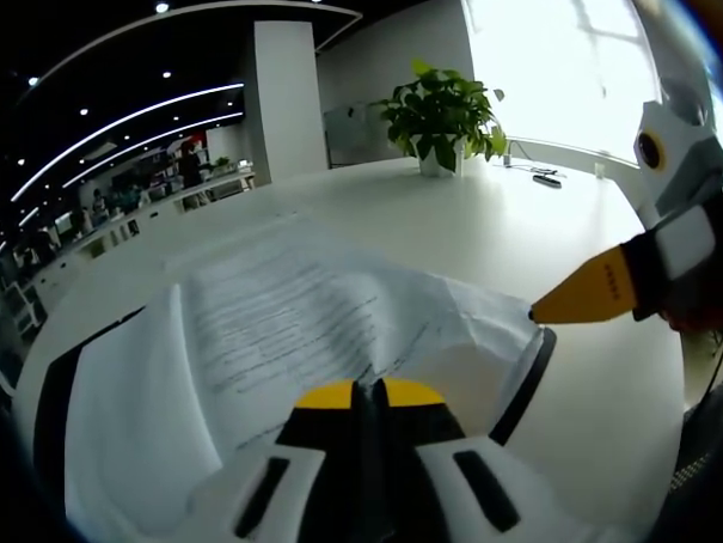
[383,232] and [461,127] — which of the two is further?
[461,127]

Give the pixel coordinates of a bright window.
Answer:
(555, 65)

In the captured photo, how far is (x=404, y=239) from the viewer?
0.980ft

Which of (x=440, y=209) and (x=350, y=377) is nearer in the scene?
(x=350, y=377)

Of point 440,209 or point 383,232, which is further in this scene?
point 440,209

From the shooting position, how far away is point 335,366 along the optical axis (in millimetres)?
132

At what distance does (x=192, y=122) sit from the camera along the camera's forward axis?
4.304 meters

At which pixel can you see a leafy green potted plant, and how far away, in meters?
(441, 114), 0.527 meters

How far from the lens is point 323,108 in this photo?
3256 mm

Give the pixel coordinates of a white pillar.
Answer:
[281, 101]

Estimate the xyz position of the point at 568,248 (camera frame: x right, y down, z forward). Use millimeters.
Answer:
(260, -28, 237)

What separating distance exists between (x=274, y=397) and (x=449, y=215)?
0.340 metres

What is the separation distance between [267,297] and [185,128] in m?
6.799

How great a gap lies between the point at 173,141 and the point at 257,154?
13.992ft

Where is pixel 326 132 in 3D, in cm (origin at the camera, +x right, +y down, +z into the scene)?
(-51.1, -201.6, 323.5)

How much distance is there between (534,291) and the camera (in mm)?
180

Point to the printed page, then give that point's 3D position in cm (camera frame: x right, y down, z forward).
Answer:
[305,305], at (-4.3, 2.6, 18.7)

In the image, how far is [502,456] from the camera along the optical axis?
0.047m

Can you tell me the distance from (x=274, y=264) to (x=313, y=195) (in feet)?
1.272

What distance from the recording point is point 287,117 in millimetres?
2303

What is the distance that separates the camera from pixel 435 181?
0.614 metres
